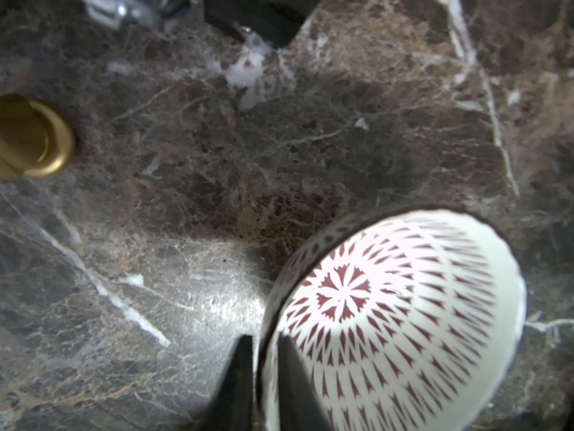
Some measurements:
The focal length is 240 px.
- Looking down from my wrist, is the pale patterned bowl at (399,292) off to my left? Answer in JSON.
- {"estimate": false}
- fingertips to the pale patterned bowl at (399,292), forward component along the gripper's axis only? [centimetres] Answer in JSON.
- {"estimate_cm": 3.7}
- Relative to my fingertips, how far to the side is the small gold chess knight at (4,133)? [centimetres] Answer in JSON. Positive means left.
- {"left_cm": 8.3}
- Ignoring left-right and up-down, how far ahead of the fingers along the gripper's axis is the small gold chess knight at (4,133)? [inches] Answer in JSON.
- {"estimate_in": 0.6}
